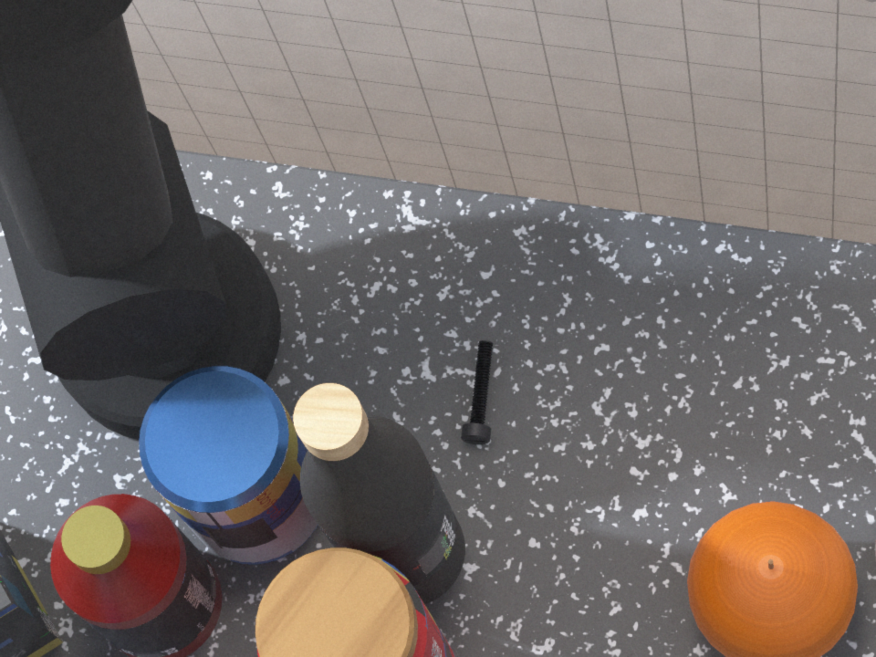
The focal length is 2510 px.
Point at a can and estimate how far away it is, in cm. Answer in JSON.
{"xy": [228, 464], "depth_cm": 120.8}
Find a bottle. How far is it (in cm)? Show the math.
Position in the image: (136, 578)
Edge pixels: (91, 625), (183, 533)
Apparent span = √((183 - 91)² + (625 - 533)²) = 130 px
Actual span ≈ 6.2 cm
Depth = focal length · actual span / apparent span = 2510 · 6.2 / 130 = 119.7 cm
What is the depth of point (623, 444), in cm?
129.9
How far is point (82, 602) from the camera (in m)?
1.205
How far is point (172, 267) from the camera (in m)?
1.184
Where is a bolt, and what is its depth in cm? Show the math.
Position in the image: (479, 399)
Edge pixels: (475, 444), (477, 351)
Apparent span = √((477 - 475)² + (444 - 351)²) = 93 px
Actual span ≈ 5.1 cm
Depth = focal length · actual span / apparent span = 2510 · 5.1 / 93 = 137.6 cm
